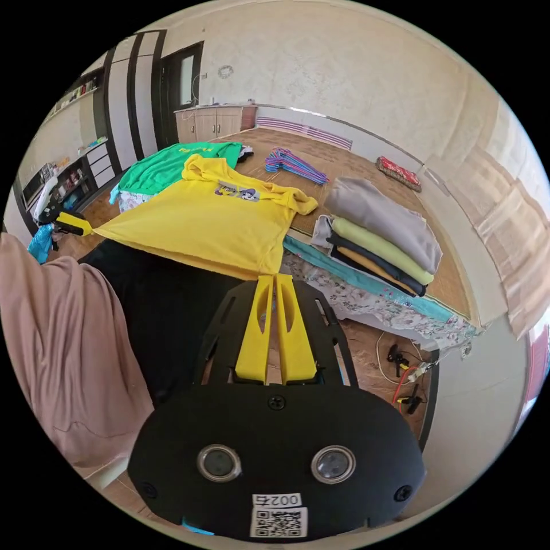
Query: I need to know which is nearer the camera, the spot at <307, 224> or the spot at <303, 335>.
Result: Looks like the spot at <303, 335>.
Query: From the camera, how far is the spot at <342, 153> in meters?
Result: 1.807 metres, roughly.
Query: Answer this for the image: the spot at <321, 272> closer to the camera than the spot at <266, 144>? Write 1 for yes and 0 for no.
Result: 1
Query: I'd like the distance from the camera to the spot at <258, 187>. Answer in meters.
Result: Roughly 0.689 metres from the viewpoint.
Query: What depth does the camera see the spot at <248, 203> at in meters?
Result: 0.635 metres.
